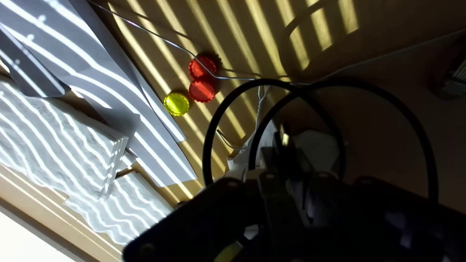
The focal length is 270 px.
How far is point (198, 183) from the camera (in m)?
0.427
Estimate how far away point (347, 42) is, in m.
0.281
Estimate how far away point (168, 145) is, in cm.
38.0
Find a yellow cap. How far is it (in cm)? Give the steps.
Pixel: (176, 103)
Opposite edges: (167, 94), (185, 112)
Size in pixels = √((185 - 167)² + (112 - 94)²) = 25 px
Real size ≈ 3.1 cm
Distance from the camera = focal length · real size / size in pixels = 270 · 3.1 / 25 = 33.5 cm
